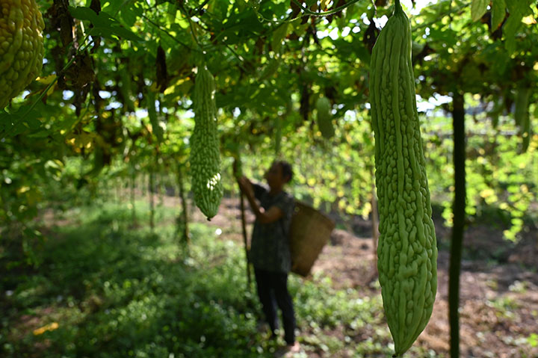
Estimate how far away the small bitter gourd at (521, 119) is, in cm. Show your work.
Opposite edges: (521, 88), (523, 151)
True span ≈ 34.7 cm
Span in pixels = √((523 − 521)² + (151 − 88)²) = 63 px
Focal length ≈ 360 px
Distance from the camera = focal length × true span ÷ span in pixels = 360 × 34.7 ÷ 63 = 198.3 cm
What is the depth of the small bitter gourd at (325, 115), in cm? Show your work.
Opposite edges: (321, 97), (327, 138)
True span ≈ 21.0 cm
Span in pixels = √((327 − 321)² + (138 − 97)²) = 41 px
Distance from the camera = focal length × true span ÷ span in pixels = 360 × 21.0 ÷ 41 = 184.4 cm
